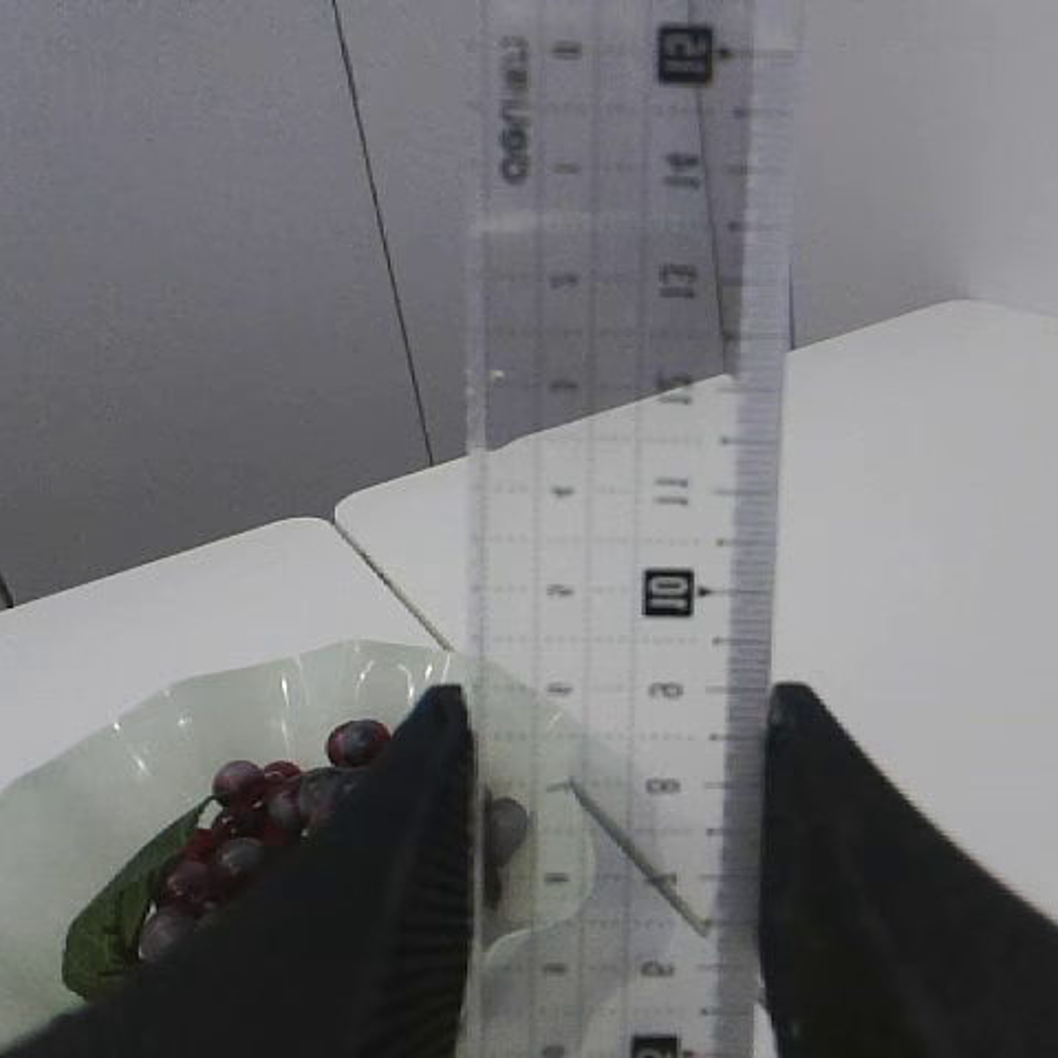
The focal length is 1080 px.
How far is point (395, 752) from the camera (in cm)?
10.0
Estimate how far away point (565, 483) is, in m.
0.107
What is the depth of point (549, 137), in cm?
10.3
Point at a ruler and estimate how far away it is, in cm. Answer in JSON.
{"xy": [633, 131], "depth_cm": 10.3}
